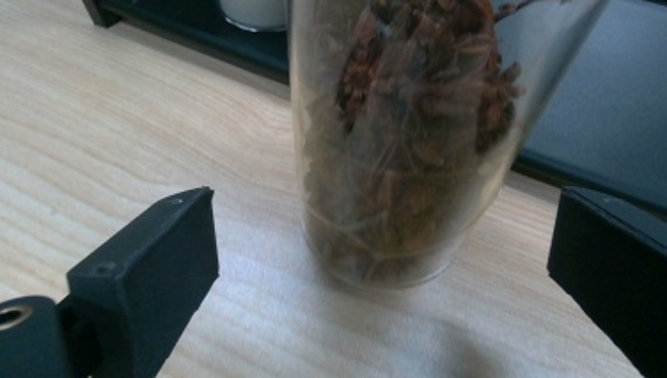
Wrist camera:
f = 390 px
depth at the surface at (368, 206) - 10.1 cm
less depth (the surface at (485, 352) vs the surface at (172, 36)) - the surface at (485, 352)
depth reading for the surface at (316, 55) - 8.3 cm
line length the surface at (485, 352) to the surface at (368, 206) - 6.4 cm
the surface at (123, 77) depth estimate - 19.8 cm
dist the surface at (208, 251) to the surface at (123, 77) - 15.2 cm
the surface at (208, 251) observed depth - 8.8 cm
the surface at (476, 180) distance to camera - 9.4 cm
